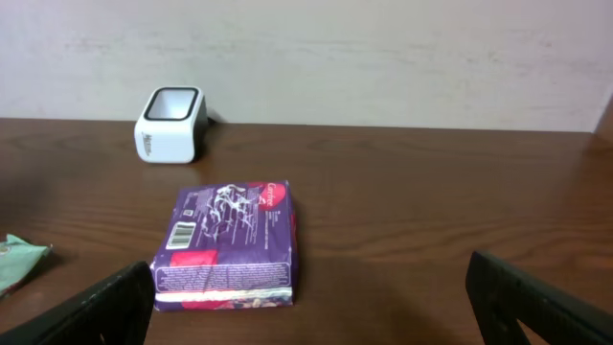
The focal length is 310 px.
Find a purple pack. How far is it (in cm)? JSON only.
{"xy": [224, 264], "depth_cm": 24.2}
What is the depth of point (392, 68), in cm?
54.6
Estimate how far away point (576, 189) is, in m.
0.427
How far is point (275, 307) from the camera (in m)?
0.271
